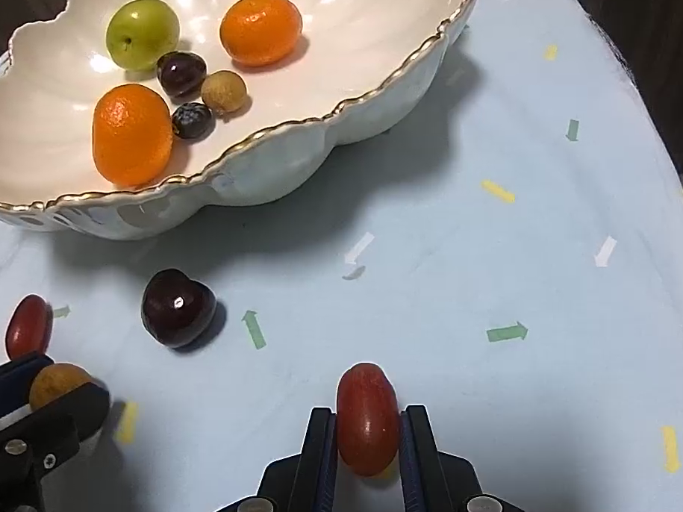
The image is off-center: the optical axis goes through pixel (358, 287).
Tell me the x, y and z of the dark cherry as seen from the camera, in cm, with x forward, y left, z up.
(21.1, 9.9, 12.2)
